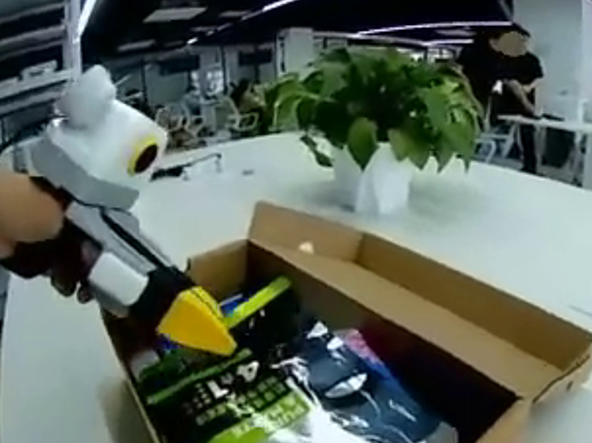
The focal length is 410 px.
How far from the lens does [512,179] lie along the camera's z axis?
37.51 inches

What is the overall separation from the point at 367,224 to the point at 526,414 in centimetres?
51.9

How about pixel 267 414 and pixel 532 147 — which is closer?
pixel 267 414

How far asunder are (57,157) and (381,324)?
0.23 m

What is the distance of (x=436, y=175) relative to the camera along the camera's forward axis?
98.4 cm

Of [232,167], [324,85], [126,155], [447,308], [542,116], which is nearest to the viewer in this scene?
[126,155]

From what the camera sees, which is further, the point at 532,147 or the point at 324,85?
the point at 532,147

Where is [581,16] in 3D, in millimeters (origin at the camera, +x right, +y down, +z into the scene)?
(3390, -2837, 3872)

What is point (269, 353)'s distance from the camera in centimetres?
23.6

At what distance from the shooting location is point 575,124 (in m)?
2.88

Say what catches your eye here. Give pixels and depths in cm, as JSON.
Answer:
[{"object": "potted plant", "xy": [375, 124], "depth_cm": 60.7}, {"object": "black-and-green pouch", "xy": [291, 420], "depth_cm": 18.7}]

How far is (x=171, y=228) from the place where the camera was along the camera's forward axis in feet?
2.49

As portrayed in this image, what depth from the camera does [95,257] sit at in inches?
8.60

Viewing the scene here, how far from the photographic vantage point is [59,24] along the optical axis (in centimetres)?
255.9

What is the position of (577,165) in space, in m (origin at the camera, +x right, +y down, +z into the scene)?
(2.778, -0.690, 3.462)

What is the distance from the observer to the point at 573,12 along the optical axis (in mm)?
3945

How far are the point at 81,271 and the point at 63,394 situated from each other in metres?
0.19

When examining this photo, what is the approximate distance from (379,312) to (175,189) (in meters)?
0.91
